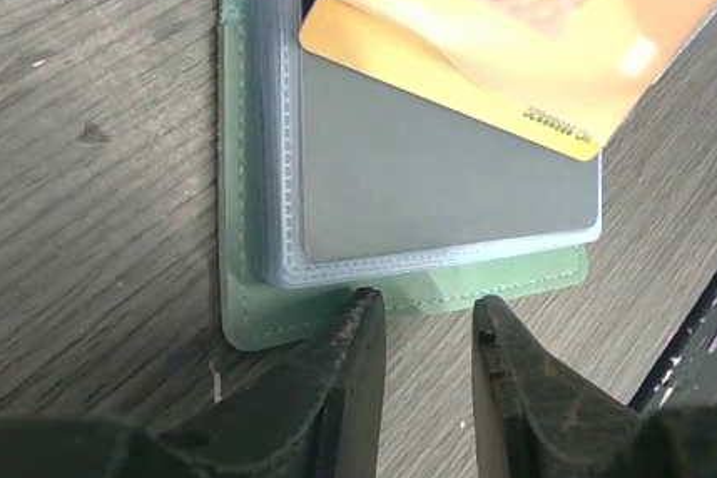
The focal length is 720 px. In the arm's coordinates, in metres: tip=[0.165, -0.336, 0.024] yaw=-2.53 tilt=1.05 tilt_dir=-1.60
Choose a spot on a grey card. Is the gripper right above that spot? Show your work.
Grey card: at (430, 184)
Spot straight below the gripper: (405, 302)
Gap right in the image: about -0.002 m
Gap up in the image: about 0.026 m
Image right, in the arm's axes = (cos(yaw), sin(yaw)) = (cos(-2.53), sin(-2.53)) = (-0.819, -0.574)
Image up, in the arm's axes = (-sin(yaw), cos(yaw)) = (0.574, -0.819)
Move = gap right * image right + gap up * image up = -0.002 * (-0.819, -0.574) + 0.026 * (0.574, -0.819) = (0.017, -0.020) m
New position = tip + move = (0.165, -0.336) + (0.017, -0.020) = (0.182, -0.356) m
Length of the move = sqrt(0.017^2 + (-0.020)^2) = 0.026 m
Lined up (within 0.02 m)? 0.026 >= 0.02, so no
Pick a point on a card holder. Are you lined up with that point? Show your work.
Card holder: at (244, 116)
Spot straight below the gripper: (405, 302)
Gap right in the image: about -0.036 m
Gap up in the image: about 0.039 m
Image right, in the arm's axes = (cos(yaw), sin(yaw)) = (cos(-2.53), sin(-2.53)) = (-0.819, -0.574)
Image up, in the arm's axes = (-sin(yaw), cos(yaw)) = (0.574, -0.819)
Move = gap right * image right + gap up * image up = -0.036 * (-0.819, -0.574) + 0.039 * (0.574, -0.819) = (0.052, -0.011) m
New position = tip + move = (0.165, -0.336) + (0.052, -0.011) = (0.217, -0.347) m
Length of the move = sqrt(0.052^2 + (-0.011)^2) = 0.053 m
Lined up (within 0.02 m)? 0.053 >= 0.02, so no
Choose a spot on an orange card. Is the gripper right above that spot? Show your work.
Orange card: at (450, 81)
Spot straight below the gripper: (405, 302)
Gap right in the image: about -0.001 m
Gap up in the image: about 0.046 m
Image right, in the arm's axes = (cos(yaw), sin(yaw)) = (cos(-2.53), sin(-2.53)) = (-0.819, -0.574)
Image up, in the arm's axes = (-sin(yaw), cos(yaw)) = (0.574, -0.819)
Move = gap right * image right + gap up * image up = -0.001 * (-0.819, -0.574) + 0.046 * (0.574, -0.819) = (0.027, -0.037) m
New position = tip + move = (0.165, -0.336) + (0.027, -0.037) = (0.192, -0.373) m
Length of the move = sqrt(0.027^2 + (-0.037)^2) = 0.046 m
Lined up (within 0.02 m)? 0.046 >= 0.02, so no
